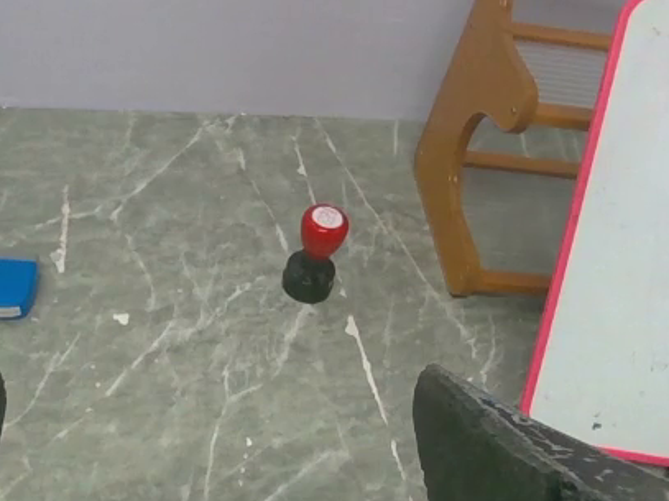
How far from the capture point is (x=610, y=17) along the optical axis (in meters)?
0.737

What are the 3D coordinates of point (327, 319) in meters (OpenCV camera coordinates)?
(-0.007, 0.055, 0.564)

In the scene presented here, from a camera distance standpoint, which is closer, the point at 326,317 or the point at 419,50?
the point at 326,317

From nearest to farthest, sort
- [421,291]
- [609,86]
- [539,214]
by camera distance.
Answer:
[609,86] < [421,291] < [539,214]

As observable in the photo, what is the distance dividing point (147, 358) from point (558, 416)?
284 millimetres

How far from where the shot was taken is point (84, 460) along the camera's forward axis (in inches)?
16.83

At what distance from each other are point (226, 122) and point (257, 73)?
58 mm

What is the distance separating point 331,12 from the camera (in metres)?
0.692

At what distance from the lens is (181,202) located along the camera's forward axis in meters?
0.621

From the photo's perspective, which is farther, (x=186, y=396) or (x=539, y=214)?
(x=539, y=214)

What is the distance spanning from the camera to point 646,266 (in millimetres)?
488

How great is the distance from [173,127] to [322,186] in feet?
0.527

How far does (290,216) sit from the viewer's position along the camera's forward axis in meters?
0.643

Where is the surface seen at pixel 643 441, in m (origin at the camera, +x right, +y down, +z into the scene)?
(0.206, 0.129, 0.503)

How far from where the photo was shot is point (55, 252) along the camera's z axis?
54.6 cm

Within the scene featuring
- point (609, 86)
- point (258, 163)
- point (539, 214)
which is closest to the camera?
point (609, 86)

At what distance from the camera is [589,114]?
1.802 ft

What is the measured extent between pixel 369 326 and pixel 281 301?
0.235 feet

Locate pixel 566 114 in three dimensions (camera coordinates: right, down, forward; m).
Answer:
(0.163, -0.097, 0.542)

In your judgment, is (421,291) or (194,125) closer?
(421,291)

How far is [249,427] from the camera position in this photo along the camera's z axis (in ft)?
1.561

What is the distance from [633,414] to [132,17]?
1.720 feet

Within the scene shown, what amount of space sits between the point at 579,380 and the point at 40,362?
366 mm
